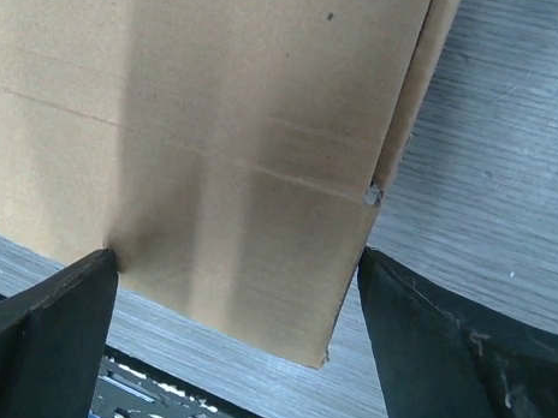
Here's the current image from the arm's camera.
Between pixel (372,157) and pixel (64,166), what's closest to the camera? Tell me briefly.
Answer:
The closer one is pixel (372,157).
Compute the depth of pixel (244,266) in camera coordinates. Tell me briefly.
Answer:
Looks like 13 cm.
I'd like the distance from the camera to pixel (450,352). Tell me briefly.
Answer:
The camera is 9 cm from pixel (450,352).
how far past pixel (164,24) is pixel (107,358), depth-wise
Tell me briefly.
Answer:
Close to 17 cm.
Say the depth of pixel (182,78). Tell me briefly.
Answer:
Approximately 12 cm.
